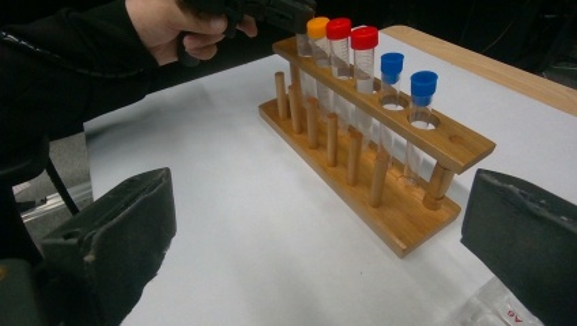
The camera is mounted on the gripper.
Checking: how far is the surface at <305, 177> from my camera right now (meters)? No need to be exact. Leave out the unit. 0.30
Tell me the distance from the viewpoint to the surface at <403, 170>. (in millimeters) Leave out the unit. 277
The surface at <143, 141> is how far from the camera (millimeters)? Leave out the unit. 364
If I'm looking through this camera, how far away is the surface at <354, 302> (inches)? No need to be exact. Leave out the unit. 8
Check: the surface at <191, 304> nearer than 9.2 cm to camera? No.
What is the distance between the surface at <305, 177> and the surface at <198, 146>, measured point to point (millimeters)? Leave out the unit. 138
